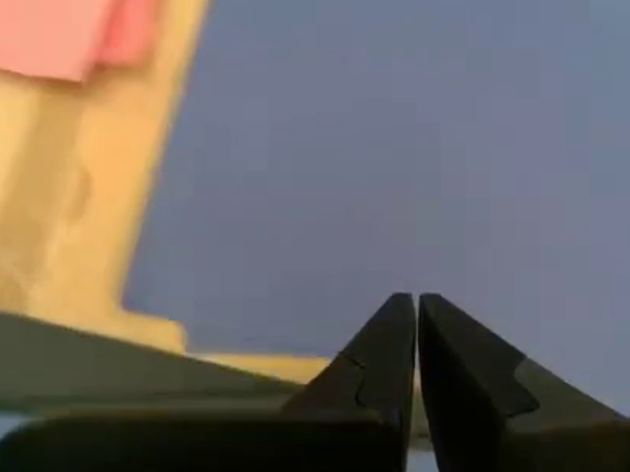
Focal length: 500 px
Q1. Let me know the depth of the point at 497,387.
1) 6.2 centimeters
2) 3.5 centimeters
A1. 1

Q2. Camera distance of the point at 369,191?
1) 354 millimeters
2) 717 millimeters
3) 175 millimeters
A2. 3

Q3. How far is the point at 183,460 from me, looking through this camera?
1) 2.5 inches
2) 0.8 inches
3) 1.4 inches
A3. 3

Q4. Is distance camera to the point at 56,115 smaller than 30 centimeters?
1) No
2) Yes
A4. 2

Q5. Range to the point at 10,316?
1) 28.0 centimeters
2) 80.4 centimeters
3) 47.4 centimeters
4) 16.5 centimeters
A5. 4

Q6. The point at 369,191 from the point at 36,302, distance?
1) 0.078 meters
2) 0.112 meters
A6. 2

